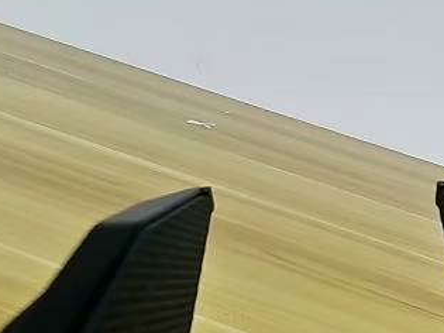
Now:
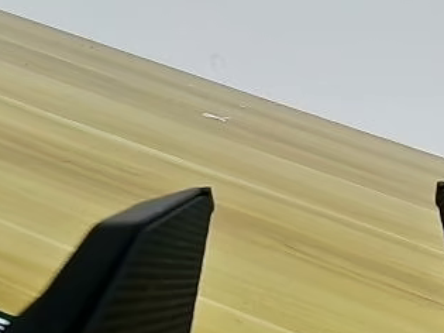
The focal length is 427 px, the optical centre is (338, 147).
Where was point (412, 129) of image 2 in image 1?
[399, 134]
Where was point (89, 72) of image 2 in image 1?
[71, 80]
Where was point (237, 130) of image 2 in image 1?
[222, 137]
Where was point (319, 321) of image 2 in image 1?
[301, 331]
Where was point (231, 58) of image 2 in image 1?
[217, 64]
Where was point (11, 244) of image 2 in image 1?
out of view
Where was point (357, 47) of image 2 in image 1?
[343, 52]
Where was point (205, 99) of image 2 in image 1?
[190, 106]
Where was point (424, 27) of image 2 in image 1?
[410, 32]
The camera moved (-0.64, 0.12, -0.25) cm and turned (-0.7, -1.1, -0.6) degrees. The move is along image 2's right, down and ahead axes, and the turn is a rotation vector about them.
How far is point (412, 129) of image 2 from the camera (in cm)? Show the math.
In image 1: (399, 134)
Lens distortion: small
Without the rotation = (399, 134) rotated by (0.7, 1.1, 0.6) degrees = (408, 129)
Shift in x = 408 - 412 = -4 px, too small to triangulate
Estimated depth: about 61.0 cm
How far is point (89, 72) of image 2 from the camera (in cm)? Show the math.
In image 1: (71, 80)
Lens distortion: small
Without the rotation = (71, 80) rotated by (0.7, 1.1, 0.6) degrees = (82, 73)
Shift in x = 82 - 89 = -7 px, too small to triangulate
Estimated depth: about 54.7 cm
